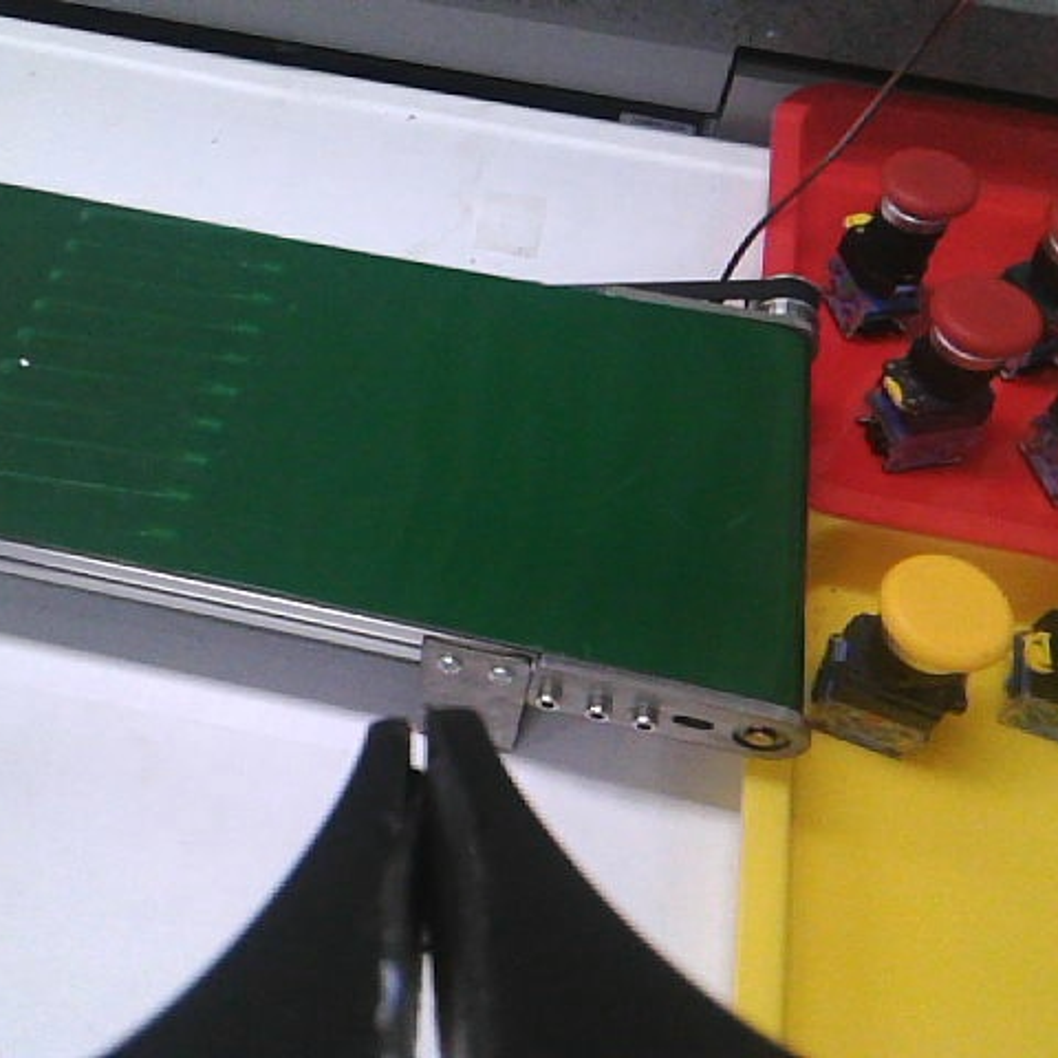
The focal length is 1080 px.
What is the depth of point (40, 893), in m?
0.342
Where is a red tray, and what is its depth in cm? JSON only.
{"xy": [1028, 155], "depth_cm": 51.9}
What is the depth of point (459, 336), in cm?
38.2
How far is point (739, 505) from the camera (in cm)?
34.6
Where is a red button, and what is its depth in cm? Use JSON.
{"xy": [931, 186], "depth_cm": 42.1}
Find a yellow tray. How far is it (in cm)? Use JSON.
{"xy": [935, 898], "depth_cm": 34.7}
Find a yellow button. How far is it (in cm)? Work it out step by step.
Position in the image: (944, 611)
Edge pixels: (880, 613), (1010, 613)
Size in pixels = 1010 − 880 = 130 px
Real size ≈ 3.6 cm
Depth = focal length × real size ÷ size in pixels = 1080 × 3.6 ÷ 130 = 29.9 cm
